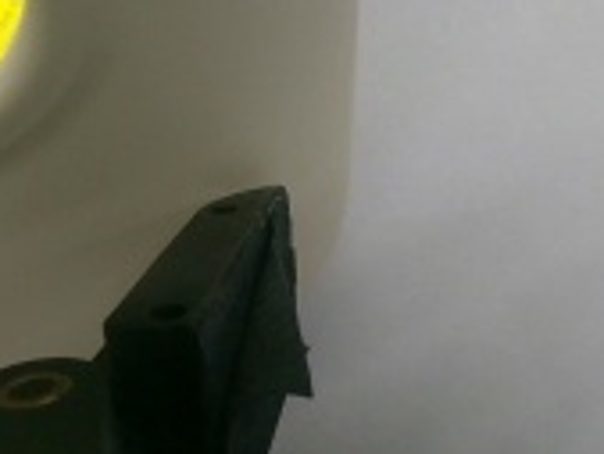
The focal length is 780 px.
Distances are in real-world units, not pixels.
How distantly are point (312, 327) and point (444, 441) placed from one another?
0.111 ft

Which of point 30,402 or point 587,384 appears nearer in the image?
point 30,402

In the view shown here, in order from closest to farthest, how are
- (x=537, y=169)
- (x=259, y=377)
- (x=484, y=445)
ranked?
1. (x=259, y=377)
2. (x=484, y=445)
3. (x=537, y=169)

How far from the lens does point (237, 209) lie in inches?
3.96

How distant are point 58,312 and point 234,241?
0.027 metres

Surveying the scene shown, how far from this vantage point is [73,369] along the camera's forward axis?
3.21 inches

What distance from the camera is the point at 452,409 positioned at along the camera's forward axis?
0.466 feet

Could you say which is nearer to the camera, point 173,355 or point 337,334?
point 173,355

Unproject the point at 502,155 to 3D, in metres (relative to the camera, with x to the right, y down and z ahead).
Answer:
(0.045, -0.016, 0.171)

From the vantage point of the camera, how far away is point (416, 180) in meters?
0.169

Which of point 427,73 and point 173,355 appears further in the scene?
point 427,73

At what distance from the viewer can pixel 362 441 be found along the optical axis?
5.51 inches

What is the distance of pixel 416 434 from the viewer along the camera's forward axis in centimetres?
14.0

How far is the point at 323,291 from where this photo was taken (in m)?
0.156

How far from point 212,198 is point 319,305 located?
0.198 feet

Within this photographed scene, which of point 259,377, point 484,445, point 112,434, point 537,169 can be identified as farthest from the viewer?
point 537,169

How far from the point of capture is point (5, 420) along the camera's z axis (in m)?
0.075

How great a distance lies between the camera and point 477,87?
182 millimetres

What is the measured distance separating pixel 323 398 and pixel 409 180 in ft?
0.171

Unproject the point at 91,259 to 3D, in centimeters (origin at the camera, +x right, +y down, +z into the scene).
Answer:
(-2.3, 0.4, 9.2)

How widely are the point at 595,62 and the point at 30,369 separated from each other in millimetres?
152

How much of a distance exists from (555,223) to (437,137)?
3.3 cm

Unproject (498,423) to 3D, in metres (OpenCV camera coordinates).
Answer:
(0.037, 0.037, 0.140)
